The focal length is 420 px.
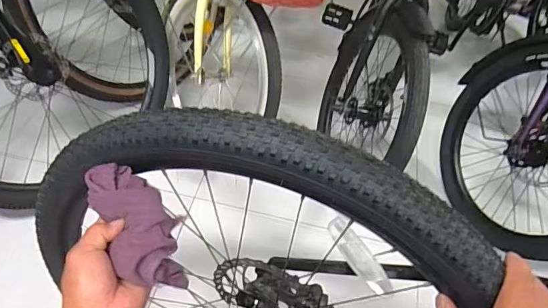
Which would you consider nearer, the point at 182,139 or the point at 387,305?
the point at 182,139

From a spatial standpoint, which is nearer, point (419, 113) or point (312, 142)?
point (312, 142)

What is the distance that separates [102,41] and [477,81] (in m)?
1.036

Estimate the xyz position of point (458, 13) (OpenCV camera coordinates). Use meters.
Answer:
(0.728, -0.555, 1.742)

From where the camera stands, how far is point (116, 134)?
0.423 meters

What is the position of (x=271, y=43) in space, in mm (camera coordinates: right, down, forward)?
(-7, -248, 951)

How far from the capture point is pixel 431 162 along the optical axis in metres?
1.272

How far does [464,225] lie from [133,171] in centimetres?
33.5

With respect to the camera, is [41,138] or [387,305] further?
[41,138]

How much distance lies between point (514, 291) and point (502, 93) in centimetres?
82.6

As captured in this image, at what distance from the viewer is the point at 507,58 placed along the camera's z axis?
1062 millimetres

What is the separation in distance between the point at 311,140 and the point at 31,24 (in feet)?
3.263

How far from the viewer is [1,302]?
2.914 feet

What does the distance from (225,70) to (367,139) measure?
41.7cm

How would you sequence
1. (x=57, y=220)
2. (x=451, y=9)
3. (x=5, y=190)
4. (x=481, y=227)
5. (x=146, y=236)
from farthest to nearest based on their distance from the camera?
(x=451, y=9) → (x=481, y=227) → (x=5, y=190) → (x=57, y=220) → (x=146, y=236)

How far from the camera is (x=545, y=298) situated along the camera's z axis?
0.378 meters

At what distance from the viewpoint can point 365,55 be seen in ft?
3.201

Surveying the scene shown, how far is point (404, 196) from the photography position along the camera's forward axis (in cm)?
36.8

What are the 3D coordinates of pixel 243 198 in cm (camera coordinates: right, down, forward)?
(-8.8, 12.5, 116.8)

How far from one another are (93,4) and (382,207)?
1.095m

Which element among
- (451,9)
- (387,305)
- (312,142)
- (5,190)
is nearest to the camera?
(312,142)

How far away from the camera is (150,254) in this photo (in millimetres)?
418

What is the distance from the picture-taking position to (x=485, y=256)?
1.252 feet
